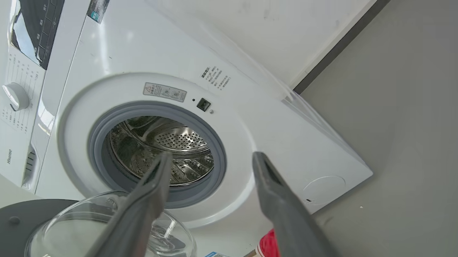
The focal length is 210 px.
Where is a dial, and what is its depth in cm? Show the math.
Pixel: (16, 96)
Edges: (11, 83), (23, 109)
Apparent size = sqrt((23 - 11)**2 + (109 - 83)**2) = 29 px
Actual size ~ 5.4 cm
Depth = focal length * actual size / apparent size = 210 * 5.4 / 29 = 39.1 cm
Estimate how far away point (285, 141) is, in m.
0.450
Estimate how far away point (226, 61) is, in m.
0.355
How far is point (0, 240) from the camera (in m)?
0.277
